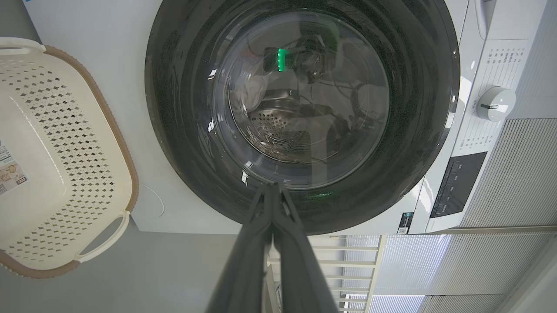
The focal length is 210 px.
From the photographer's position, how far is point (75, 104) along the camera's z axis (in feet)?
1.069

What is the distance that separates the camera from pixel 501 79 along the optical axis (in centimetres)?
26.4

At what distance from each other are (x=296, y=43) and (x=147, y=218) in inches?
19.80

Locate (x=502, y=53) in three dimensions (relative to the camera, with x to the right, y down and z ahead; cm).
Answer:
(27.9, -12.4, 24.8)

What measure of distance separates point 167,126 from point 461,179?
0.494 m

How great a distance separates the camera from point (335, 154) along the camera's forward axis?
370 millimetres

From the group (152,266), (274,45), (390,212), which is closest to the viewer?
(274,45)

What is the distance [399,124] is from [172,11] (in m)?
0.341

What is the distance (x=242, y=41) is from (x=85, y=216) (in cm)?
39.2

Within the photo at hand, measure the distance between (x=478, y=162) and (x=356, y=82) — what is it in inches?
9.49

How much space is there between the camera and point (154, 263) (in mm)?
582

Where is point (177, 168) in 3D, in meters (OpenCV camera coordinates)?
(-0.172, 0.029, 0.359)

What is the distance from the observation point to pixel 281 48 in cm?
30.9

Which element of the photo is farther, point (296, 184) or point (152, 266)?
point (152, 266)

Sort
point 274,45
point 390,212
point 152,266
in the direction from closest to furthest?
1. point 274,45
2. point 390,212
3. point 152,266

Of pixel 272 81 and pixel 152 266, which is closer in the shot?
pixel 272 81

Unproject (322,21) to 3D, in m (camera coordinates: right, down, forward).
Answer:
(0.058, -0.174, 0.278)

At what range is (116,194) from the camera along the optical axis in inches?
14.96

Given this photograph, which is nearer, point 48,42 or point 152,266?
point 48,42

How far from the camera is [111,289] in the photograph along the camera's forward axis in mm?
445

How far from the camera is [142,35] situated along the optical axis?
300mm

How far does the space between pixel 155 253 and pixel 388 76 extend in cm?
70.2

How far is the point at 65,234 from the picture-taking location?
1.041ft
